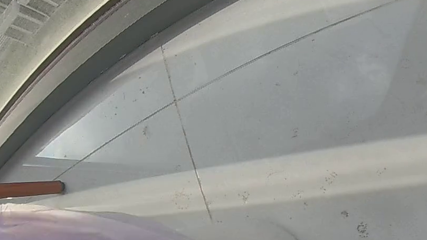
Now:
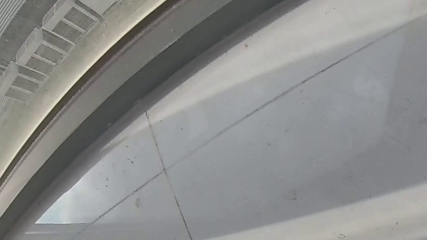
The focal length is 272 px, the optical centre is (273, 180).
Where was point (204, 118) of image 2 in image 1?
[218, 56]
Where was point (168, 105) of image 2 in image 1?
[183, 41]
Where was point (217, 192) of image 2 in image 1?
[224, 125]
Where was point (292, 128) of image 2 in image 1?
[300, 72]
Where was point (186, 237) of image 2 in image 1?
[189, 165]
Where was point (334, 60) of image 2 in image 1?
[346, 16]
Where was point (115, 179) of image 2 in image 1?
[124, 107]
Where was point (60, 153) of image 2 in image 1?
[71, 81]
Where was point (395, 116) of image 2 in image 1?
[396, 74]
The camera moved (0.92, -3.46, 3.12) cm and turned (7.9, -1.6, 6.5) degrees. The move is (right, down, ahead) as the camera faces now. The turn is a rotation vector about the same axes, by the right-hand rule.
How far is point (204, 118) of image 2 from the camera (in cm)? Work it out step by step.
Same point in image 1: (218, 56)
Lens distortion: too large to triangulate
Estimated depth ≈ 37.9 cm
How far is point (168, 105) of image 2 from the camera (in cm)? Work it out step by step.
Same point in image 1: (183, 41)
Lens distortion: too large to triangulate
Estimated depth ≈ 40.2 cm
